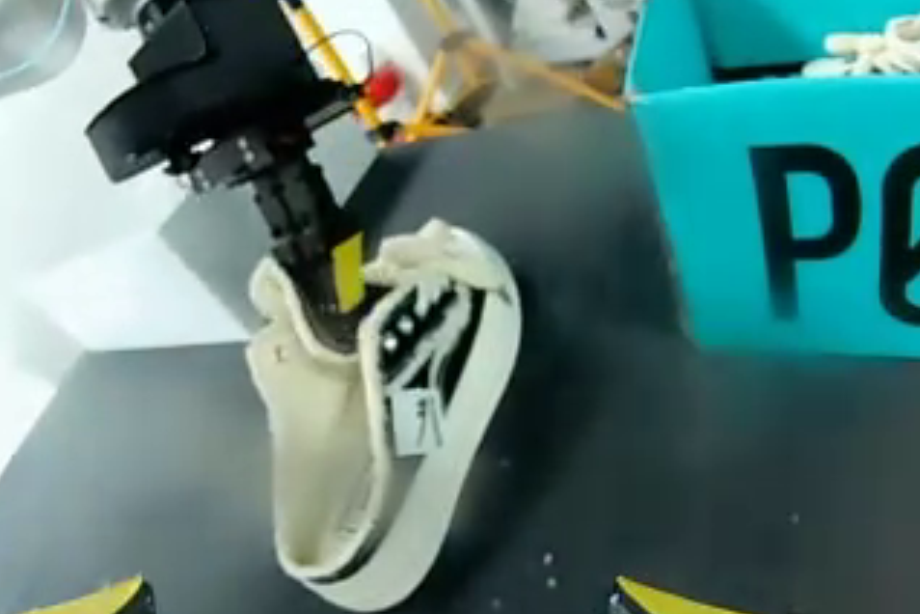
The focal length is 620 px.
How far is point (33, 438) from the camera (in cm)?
72.5
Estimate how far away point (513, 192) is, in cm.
50.0
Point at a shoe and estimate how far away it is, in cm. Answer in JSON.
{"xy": [377, 427], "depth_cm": 29.3}
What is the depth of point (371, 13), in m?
2.052
